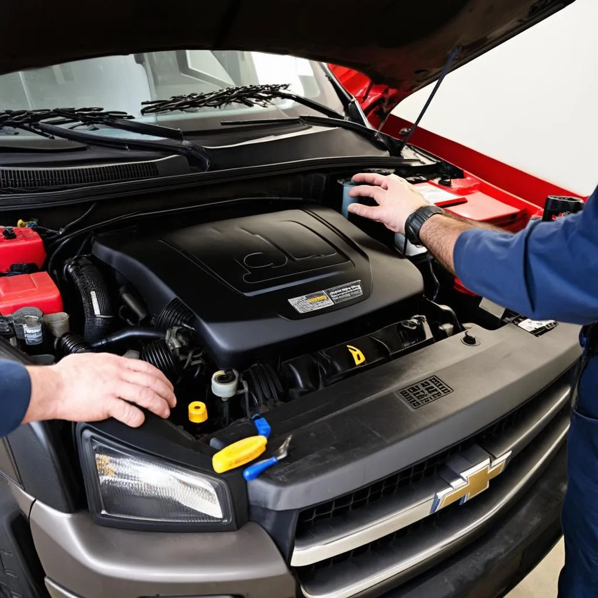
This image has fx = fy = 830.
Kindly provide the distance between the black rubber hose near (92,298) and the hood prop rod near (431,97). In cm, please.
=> about 90 centimetres
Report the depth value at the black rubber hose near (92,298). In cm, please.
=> about 153 centimetres
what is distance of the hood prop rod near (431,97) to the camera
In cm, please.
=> about 190 centimetres
